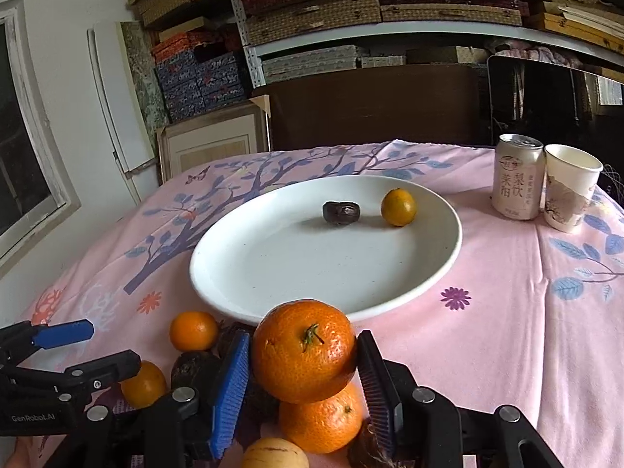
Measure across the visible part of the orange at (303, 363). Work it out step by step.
True size ≈ 4.1 cm
Endpoints: (303, 299), (303, 402)
Apparent size = 402 − 299 = 103 px
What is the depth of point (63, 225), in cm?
98.4
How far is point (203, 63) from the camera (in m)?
1.16
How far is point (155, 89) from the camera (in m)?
1.27
